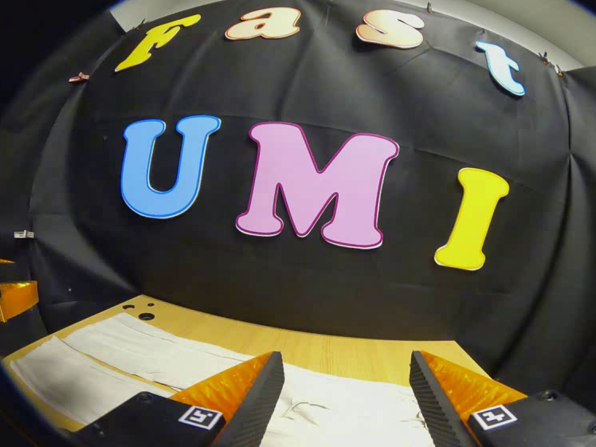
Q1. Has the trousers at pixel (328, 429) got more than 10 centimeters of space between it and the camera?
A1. yep

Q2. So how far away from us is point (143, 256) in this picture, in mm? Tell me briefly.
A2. The z-distance from the camera to point (143, 256) is 662 millimeters.

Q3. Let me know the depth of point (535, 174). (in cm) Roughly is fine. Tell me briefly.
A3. The distance between the lens and point (535, 174) is 47 centimeters.

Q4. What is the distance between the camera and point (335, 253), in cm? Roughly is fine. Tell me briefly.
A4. The depth of point (335, 253) is 58 centimeters.

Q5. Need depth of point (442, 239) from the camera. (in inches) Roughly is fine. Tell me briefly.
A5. Point (442, 239) sits 21 inches from the camera.

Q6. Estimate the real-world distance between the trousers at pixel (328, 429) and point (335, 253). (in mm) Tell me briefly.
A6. From the trousers at pixel (328, 429) to point (335, 253) it is 424 millimeters.

